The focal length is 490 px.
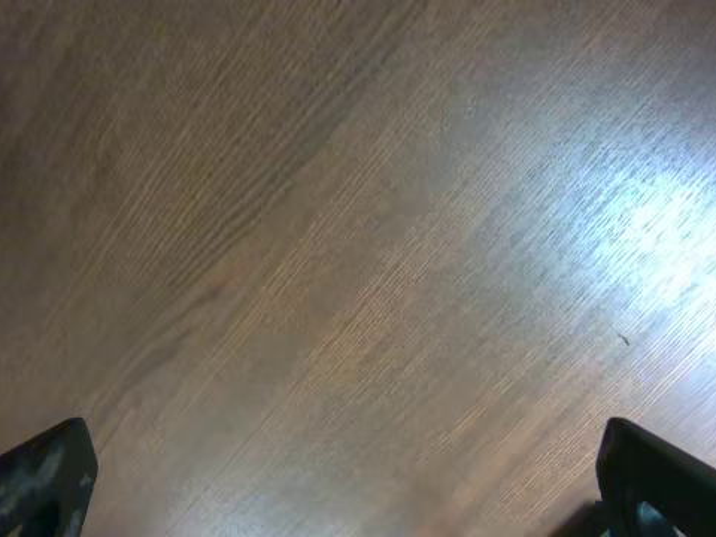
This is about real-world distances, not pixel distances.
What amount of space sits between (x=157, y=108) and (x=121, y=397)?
0.182 m

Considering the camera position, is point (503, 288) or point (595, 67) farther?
point (503, 288)

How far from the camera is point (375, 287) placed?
0.969 feet

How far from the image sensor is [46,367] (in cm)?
29.9

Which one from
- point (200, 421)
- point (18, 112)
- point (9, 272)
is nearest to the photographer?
point (18, 112)

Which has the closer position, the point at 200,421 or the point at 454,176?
the point at 454,176

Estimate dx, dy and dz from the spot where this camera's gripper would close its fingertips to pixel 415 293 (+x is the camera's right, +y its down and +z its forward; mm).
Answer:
(37, -19, 204)

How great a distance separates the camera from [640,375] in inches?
12.95

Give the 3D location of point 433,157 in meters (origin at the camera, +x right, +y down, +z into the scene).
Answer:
(0.042, -0.063, 0.273)

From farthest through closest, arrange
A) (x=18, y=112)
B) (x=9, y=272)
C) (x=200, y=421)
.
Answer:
(x=200, y=421) > (x=9, y=272) > (x=18, y=112)

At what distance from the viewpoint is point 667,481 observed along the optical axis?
2.86 inches

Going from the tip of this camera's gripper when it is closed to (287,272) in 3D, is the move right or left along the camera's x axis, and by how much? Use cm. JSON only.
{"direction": "left", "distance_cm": 4.1}

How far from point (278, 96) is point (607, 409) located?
0.978 ft

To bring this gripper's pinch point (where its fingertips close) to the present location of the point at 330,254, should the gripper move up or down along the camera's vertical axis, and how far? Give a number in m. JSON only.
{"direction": "up", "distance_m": 0.043}

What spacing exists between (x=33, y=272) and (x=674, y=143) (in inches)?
14.99

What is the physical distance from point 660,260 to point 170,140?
0.300m

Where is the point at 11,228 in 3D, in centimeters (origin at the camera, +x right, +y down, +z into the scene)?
(-19.7, -2.2, 27.0)

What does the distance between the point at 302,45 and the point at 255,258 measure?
120 millimetres

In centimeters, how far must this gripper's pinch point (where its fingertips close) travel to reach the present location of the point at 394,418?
24.2

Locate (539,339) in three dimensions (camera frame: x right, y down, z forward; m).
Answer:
(0.117, 0.046, 0.315)

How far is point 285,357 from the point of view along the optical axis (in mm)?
307

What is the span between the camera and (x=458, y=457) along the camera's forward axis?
1.117 feet

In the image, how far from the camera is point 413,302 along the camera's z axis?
0.300 m

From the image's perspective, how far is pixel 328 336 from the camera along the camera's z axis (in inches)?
11.97

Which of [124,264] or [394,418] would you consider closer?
[124,264]

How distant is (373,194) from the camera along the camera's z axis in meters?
0.278

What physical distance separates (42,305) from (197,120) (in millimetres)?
147
